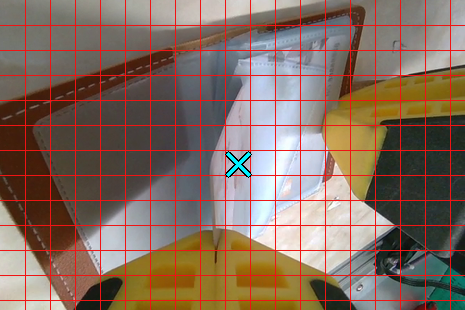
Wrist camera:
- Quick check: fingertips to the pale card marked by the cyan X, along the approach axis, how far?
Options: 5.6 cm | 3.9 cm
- 3.9 cm
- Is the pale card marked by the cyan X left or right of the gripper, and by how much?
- 0.9 cm right.
